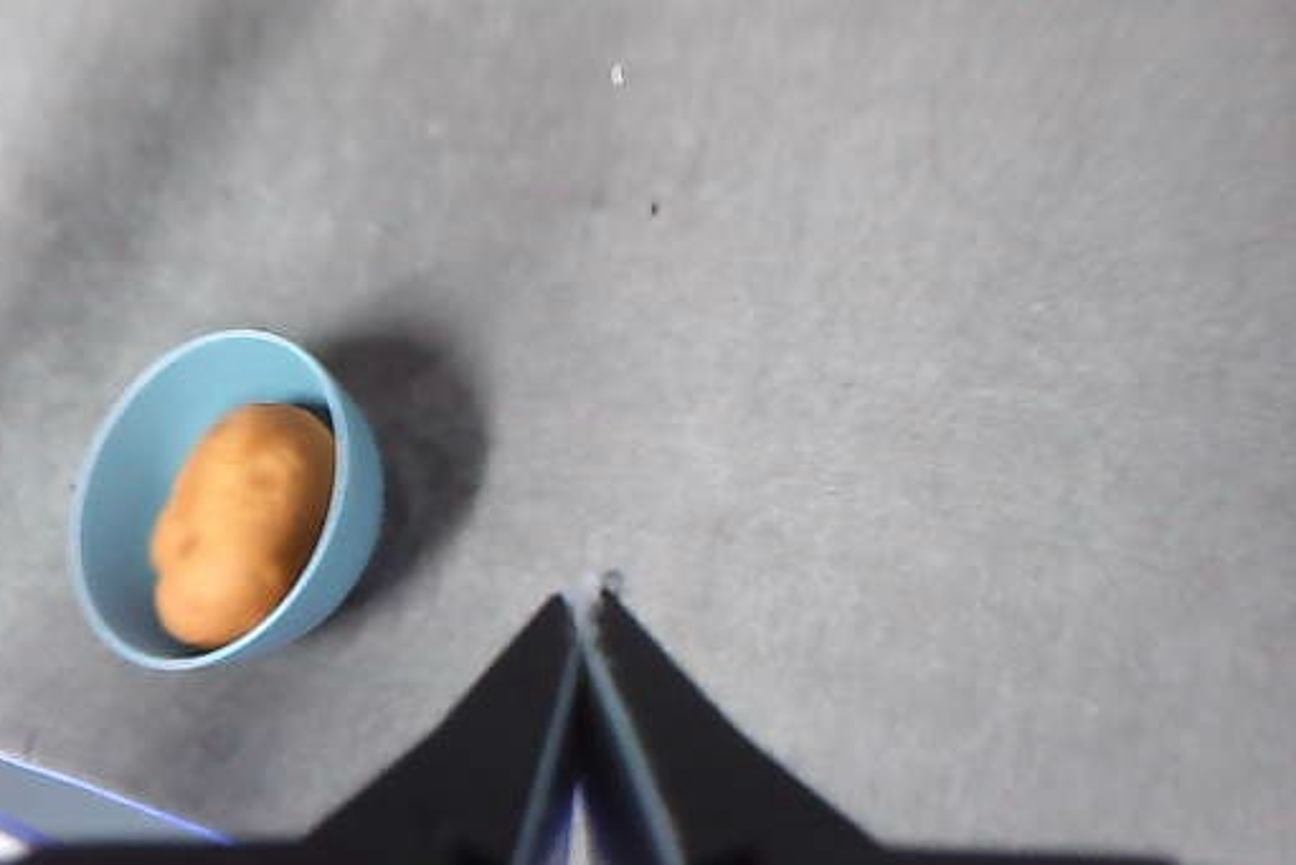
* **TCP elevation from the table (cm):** 22.8
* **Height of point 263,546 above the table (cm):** 5.3
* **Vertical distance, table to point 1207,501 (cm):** 0.0
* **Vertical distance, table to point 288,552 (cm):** 4.5
